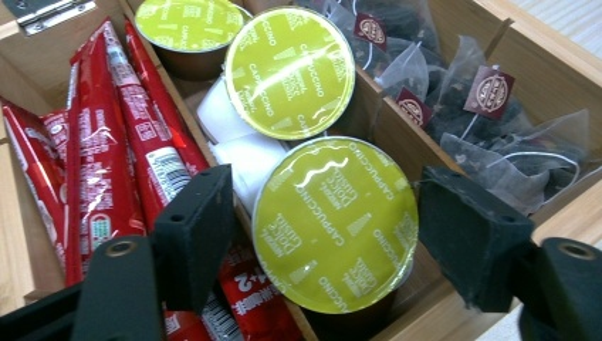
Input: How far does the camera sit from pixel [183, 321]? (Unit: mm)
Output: 105 mm
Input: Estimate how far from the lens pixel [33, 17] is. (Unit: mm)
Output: 161 mm
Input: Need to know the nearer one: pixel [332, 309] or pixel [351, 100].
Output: pixel [332, 309]
